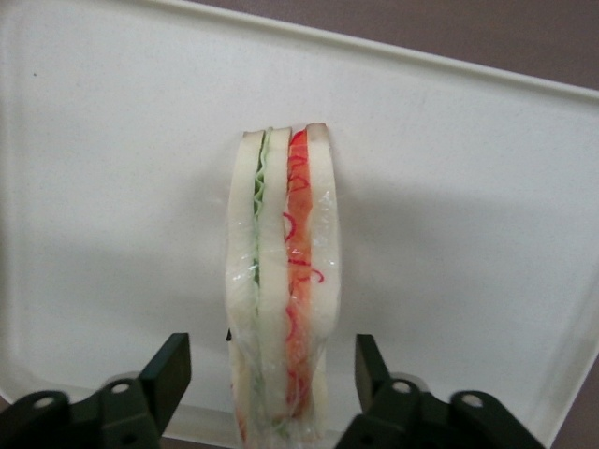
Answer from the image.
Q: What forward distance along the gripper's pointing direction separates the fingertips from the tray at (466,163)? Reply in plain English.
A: About 2.1 in, forward only.
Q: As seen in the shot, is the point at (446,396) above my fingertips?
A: No.
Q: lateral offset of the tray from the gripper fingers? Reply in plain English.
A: 4.1 in right, approximately.
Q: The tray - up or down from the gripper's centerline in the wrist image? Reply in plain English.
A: Up from the camera's view.
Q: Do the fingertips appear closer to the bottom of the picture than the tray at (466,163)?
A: Yes.
